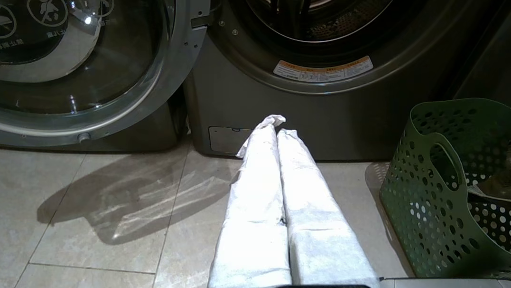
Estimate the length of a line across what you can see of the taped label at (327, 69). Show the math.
True size ≈ 24.2 cm
Opposite edges: (274, 72), (373, 67)
Apparent size = sqrt((373 - 274)^2 + (72 - 67)^2) = 99 px
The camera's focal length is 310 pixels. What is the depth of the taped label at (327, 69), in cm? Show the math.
Depth = focal length * true size / apparent size = 310 * 24.2 / 99 = 75.8 cm
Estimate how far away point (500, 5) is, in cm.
63.6
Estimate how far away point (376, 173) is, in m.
0.976
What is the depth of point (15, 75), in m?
0.510
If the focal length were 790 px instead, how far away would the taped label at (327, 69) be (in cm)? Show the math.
Depth = focal length * true size / apparent size = 790 * 24.2 / 99 = 193.1 cm
